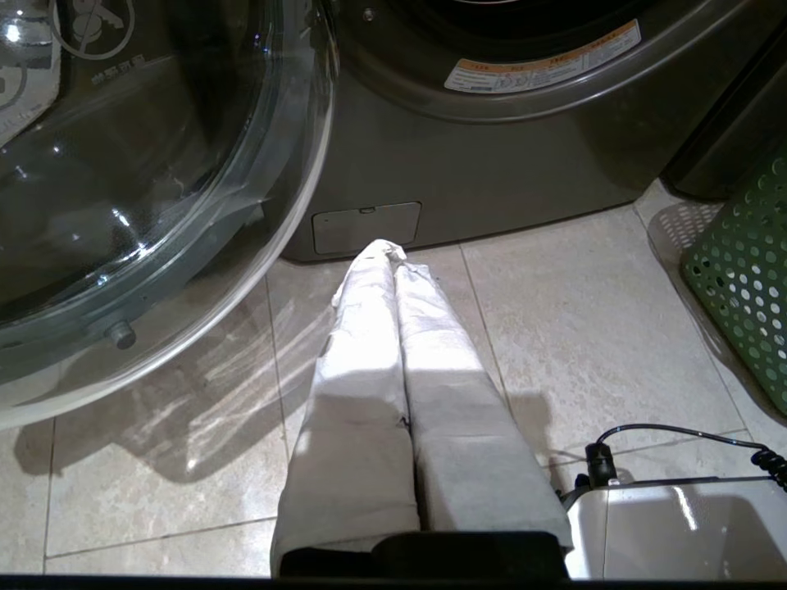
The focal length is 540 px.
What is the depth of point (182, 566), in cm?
70.3
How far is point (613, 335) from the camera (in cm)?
84.8
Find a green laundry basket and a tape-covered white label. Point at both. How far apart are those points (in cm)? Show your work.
Green laundry basket: pixel (774, 265), depth ≈ 69.7 cm
Tape-covered white label: pixel (483, 79), depth ≈ 63.8 cm
Difference across the image ≈ 45.6 cm
Depth difference = 69.7 - 63.8 = 5.9 cm
Total distance = √(difference across the image² + depth difference²) = √(45.6² + 5.9²) = 46.0 cm
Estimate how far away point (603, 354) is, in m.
0.834
